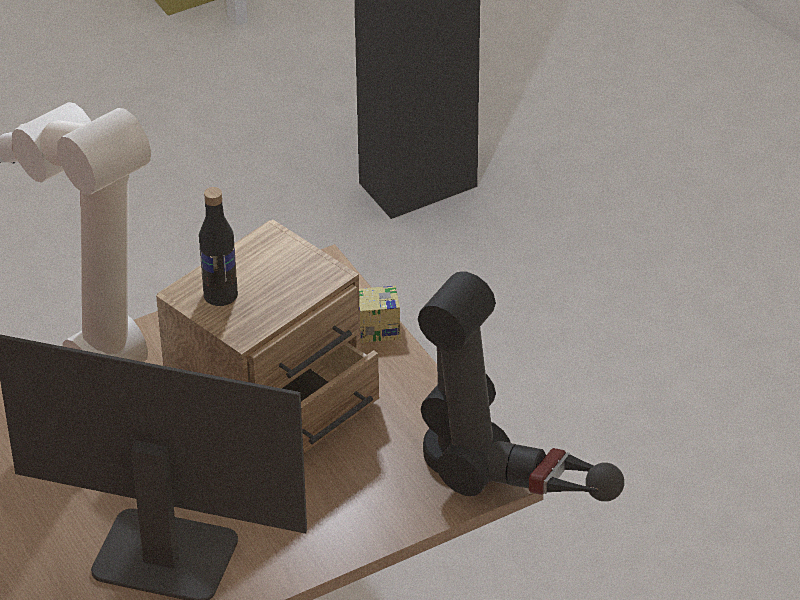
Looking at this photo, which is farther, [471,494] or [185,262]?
[185,262]

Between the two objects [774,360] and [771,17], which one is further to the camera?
[771,17]

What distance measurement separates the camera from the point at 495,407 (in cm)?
569.4

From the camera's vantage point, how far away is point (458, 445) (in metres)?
4.288

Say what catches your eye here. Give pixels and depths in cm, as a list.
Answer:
- monitor [157, 456]: 403.4 cm

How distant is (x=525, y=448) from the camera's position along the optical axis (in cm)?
428.5

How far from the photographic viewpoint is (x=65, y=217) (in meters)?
6.210

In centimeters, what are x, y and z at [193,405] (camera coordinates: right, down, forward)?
(-33.0, 16.8, 396.9)

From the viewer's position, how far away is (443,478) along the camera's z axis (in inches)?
170.42

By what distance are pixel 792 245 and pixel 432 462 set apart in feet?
6.552

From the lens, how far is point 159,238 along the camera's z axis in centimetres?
614.7

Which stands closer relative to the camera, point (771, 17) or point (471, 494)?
point (471, 494)

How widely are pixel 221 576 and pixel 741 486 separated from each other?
66.03 inches

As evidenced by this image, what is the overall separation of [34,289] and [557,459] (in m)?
2.093

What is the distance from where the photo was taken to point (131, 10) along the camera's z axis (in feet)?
22.533

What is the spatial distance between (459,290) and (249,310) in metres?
0.392

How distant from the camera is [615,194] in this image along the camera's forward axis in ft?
20.530

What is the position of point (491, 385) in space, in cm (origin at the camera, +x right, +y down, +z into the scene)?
(15.9, 14.9, 433.0)
